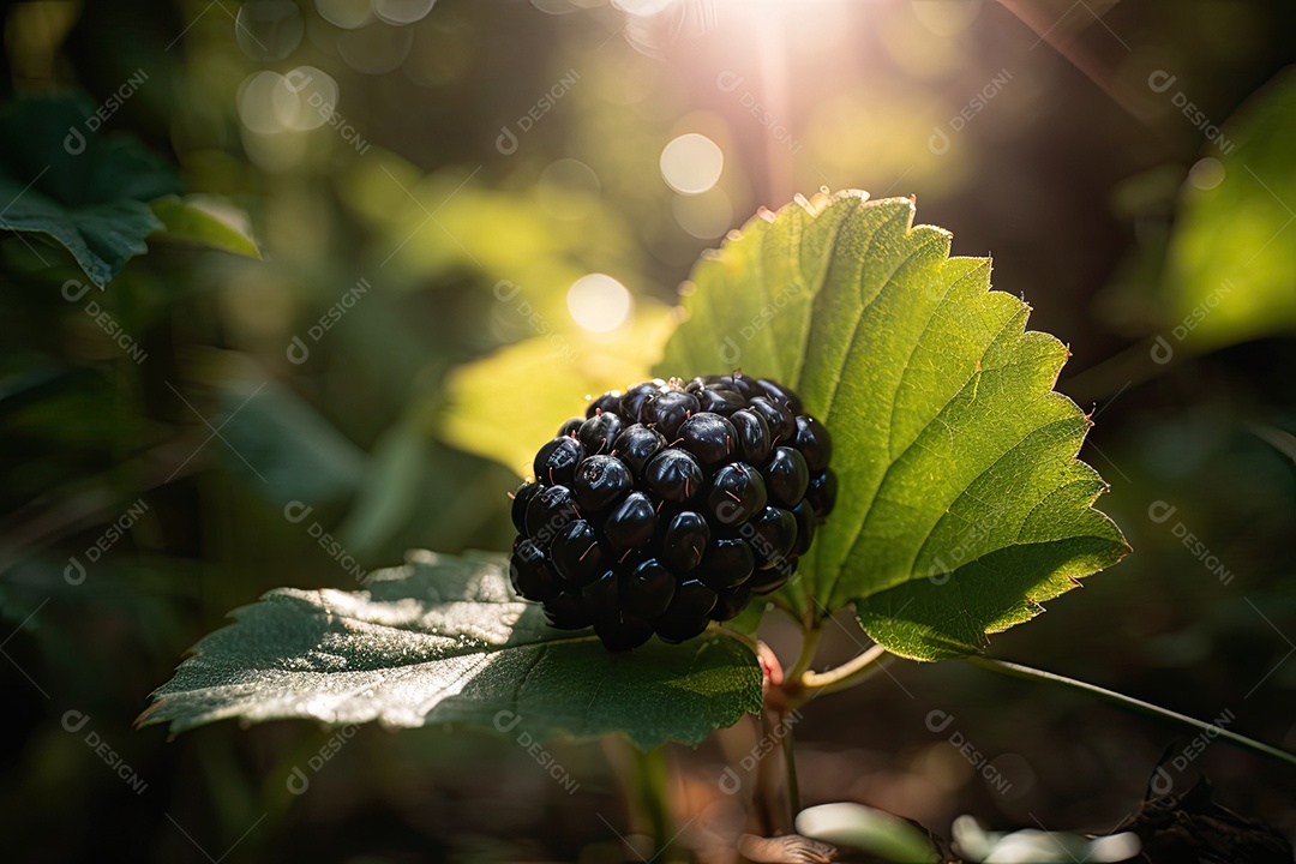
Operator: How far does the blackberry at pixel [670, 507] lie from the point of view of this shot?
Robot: 0.072 meters.
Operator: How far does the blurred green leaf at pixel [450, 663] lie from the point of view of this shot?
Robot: 0.072 meters.
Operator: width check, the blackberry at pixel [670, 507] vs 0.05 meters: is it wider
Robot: No.
